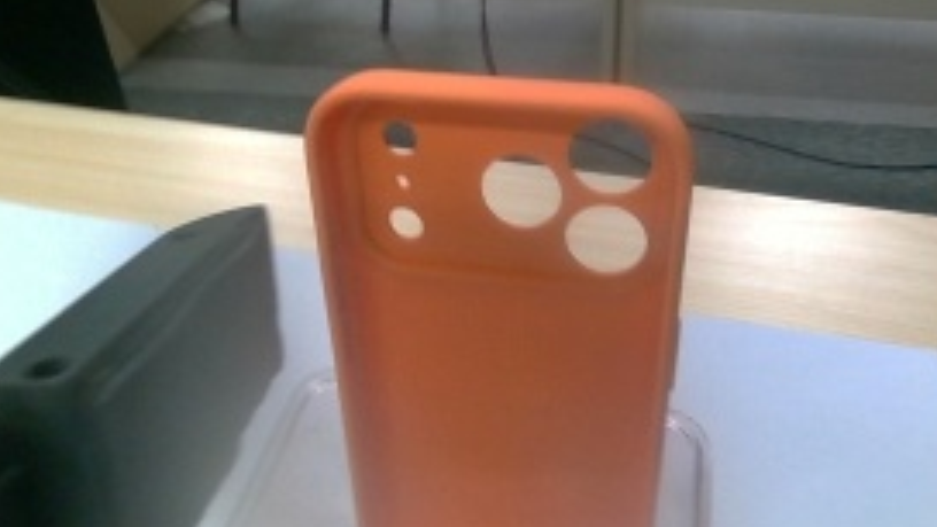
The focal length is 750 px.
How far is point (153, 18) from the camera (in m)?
1.871
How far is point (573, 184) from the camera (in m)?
0.143
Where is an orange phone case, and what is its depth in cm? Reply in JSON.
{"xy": [508, 346], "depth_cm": 16.5}
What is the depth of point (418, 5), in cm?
200.4
